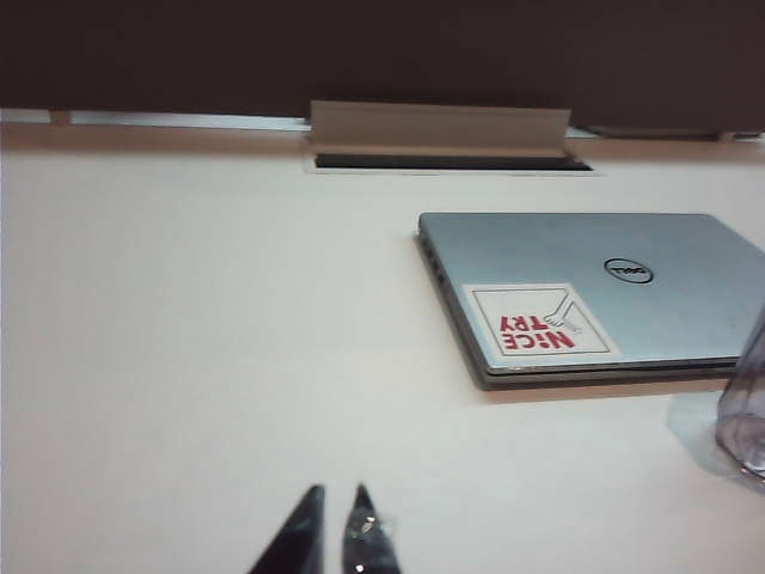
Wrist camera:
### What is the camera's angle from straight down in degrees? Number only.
57

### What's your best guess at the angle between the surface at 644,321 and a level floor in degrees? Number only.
0

